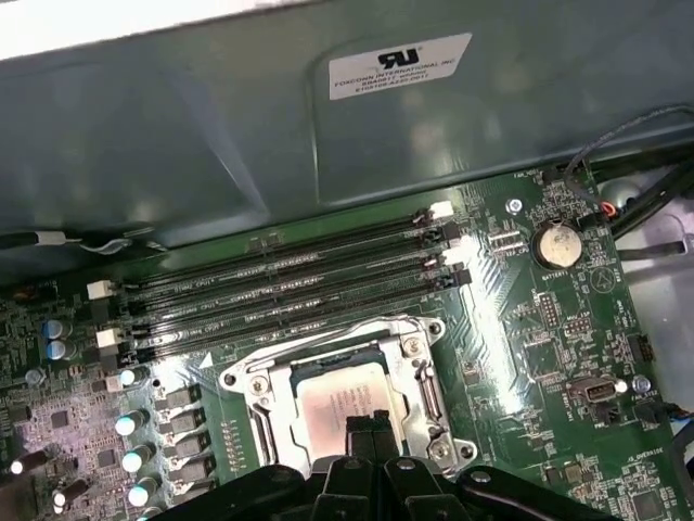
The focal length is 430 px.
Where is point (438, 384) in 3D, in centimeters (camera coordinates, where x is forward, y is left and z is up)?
(18.9, -4.1, -5.3)

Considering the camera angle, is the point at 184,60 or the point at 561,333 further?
the point at 561,333

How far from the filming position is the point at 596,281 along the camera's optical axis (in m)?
0.203

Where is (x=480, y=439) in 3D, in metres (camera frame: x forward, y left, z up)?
(0.191, -0.061, -0.078)

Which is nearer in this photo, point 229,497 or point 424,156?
point 229,497

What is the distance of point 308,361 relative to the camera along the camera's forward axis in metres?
0.187

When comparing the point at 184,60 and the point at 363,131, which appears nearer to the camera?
the point at 184,60

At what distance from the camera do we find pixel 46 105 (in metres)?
0.079

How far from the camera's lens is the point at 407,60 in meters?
0.091

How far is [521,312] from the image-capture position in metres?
0.199

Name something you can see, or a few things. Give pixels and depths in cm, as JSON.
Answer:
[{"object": "green circuit board", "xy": [521, 327], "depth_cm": 19.8}, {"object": "cpu cover", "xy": [423, 396], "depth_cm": 18.6}]

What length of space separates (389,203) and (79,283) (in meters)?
0.145

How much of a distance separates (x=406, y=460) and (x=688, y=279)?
0.196 m

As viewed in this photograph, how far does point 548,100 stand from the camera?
5.26 inches

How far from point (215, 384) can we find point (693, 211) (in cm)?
25.8

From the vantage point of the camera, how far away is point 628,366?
0.199m

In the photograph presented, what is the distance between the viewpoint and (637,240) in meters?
0.223

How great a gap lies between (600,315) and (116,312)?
216mm
